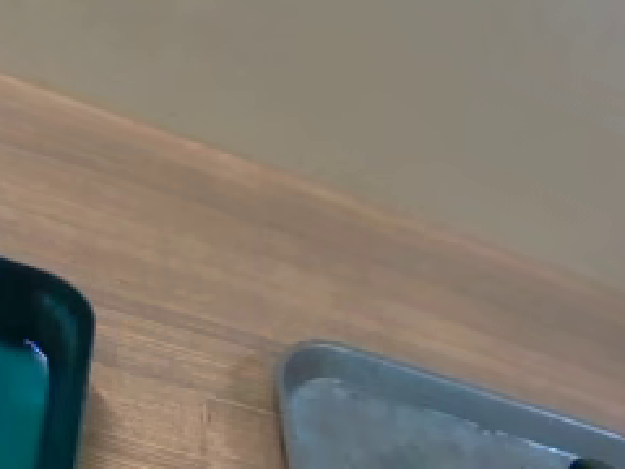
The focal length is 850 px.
Q: Find which of the surface at (290, 84) and the surface at (183, 410) lies farther from the camera.
A: surface at (290, 84)
Q: camera to the surface at (108, 84) distance pls
Measure in mm.
A: 582
Q: i need the depth for the surface at (430, 311)
Measure in mm.
A: 564
